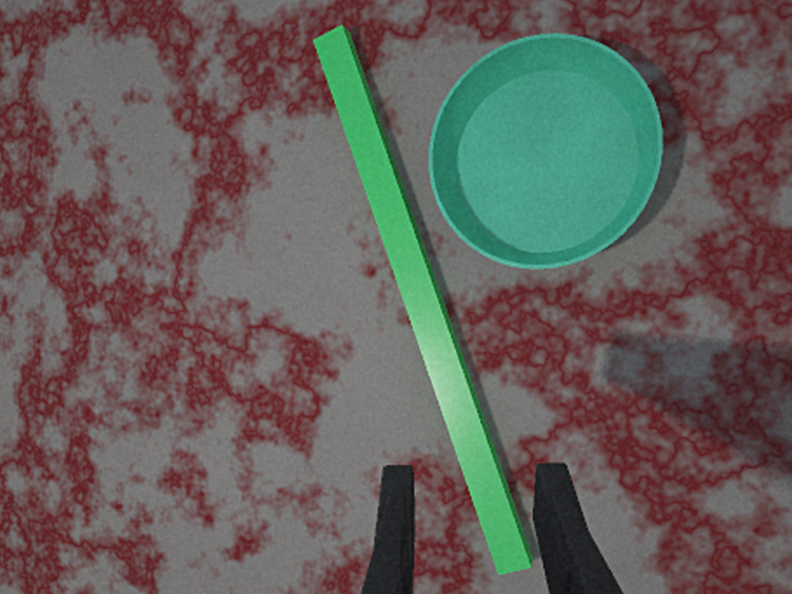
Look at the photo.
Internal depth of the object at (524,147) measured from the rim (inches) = 0.7
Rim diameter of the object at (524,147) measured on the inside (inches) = 3.6
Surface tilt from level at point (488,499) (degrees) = 0
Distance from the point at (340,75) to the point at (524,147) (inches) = 3.7
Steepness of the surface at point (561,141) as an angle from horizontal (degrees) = 0
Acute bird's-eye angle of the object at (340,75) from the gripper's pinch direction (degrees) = 71
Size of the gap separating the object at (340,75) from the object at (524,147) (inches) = 0.8
